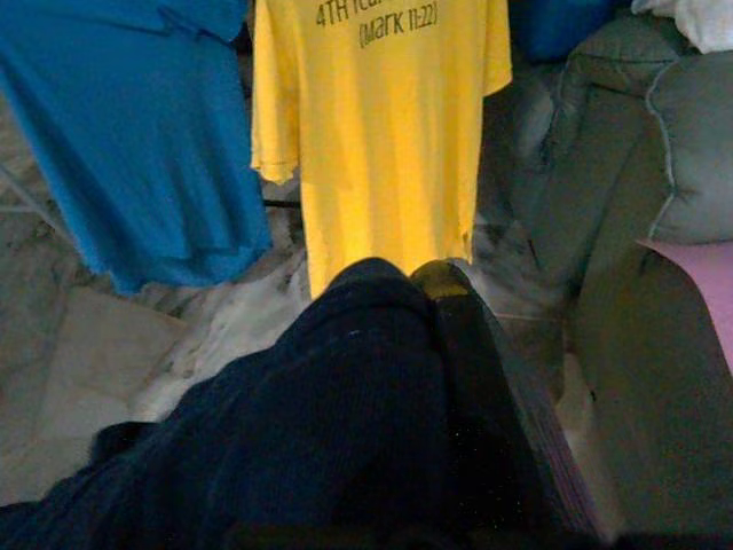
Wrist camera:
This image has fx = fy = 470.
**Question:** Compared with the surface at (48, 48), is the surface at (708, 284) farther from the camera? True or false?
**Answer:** False.

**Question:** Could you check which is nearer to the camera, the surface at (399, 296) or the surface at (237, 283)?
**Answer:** The surface at (399, 296).

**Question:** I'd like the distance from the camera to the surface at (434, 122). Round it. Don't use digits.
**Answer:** Sixty-nine centimetres.

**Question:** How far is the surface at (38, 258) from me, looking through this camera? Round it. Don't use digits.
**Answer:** One hundred fifteen centimetres.

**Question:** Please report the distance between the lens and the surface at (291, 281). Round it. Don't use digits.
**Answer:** One hundred eight centimetres.

